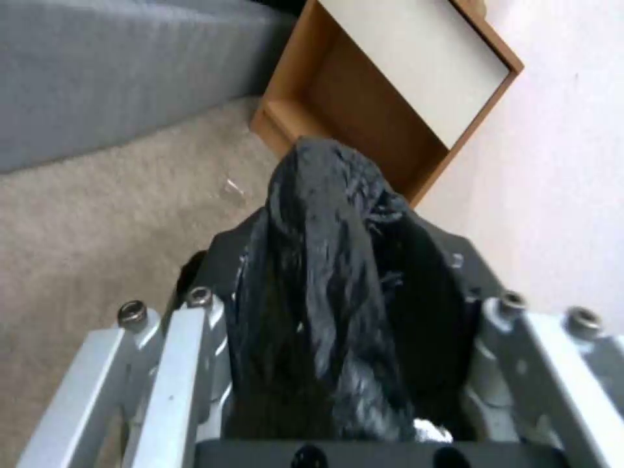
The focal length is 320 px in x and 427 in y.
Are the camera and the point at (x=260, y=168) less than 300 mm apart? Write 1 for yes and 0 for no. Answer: 0
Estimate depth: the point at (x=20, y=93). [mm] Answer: 323 mm
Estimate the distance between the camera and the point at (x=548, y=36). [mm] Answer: 812 mm
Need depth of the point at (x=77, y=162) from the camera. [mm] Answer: 437 mm
